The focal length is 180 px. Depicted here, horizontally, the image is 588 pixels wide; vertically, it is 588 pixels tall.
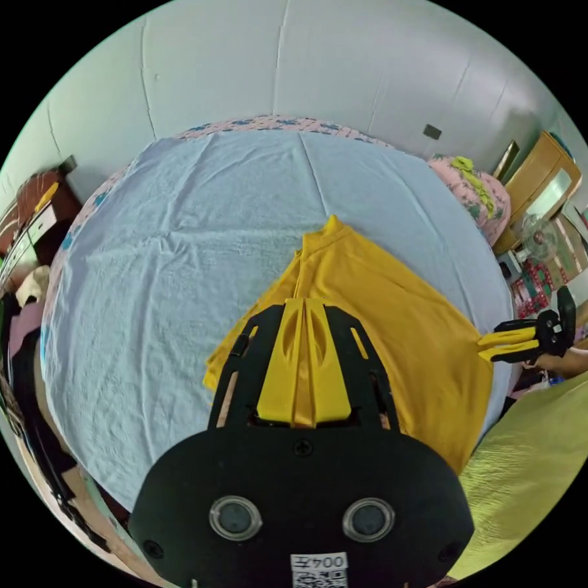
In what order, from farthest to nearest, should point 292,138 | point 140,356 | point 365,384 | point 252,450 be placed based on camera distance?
1. point 292,138
2. point 140,356
3. point 365,384
4. point 252,450

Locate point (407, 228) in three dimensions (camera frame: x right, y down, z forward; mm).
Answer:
(242, -144, 339)

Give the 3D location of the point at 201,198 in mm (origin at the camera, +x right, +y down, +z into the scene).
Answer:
(-183, -190, 316)

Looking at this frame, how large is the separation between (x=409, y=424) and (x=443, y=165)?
5.025 ft

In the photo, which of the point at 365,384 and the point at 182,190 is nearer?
the point at 365,384

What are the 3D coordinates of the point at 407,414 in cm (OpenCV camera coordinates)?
(14.5, 15.4, 17.8)

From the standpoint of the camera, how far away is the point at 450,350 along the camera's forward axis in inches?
8.74

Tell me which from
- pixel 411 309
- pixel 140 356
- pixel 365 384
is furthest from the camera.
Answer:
pixel 411 309

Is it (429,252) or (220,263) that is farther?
(429,252)

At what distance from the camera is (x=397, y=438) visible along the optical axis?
42mm

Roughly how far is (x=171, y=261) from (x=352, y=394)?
29.8 cm

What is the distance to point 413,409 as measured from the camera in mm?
182

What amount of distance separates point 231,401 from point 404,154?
96.0 cm

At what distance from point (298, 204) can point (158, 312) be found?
296 millimetres

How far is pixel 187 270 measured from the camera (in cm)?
24.6

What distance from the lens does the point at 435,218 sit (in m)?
0.380

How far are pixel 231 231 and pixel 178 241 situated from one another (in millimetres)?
92

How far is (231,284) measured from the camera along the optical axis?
9.59 inches

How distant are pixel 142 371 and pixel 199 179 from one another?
395 millimetres

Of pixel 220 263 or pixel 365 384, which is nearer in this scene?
pixel 365 384

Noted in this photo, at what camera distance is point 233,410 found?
58mm

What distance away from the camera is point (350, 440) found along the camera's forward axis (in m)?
0.044

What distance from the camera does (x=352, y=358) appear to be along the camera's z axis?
7.8 centimetres
